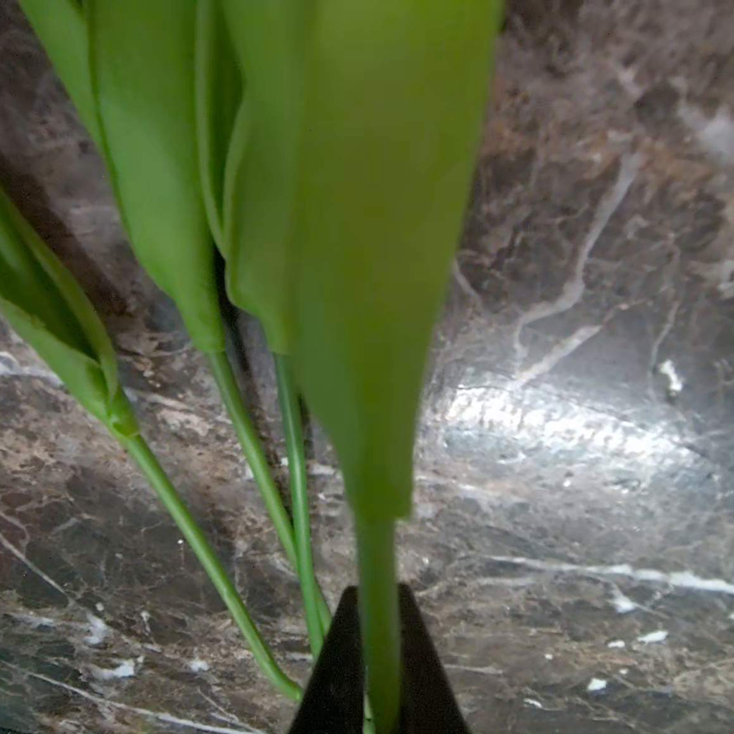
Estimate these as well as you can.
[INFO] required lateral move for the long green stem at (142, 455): left
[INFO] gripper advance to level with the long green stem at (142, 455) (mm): 31
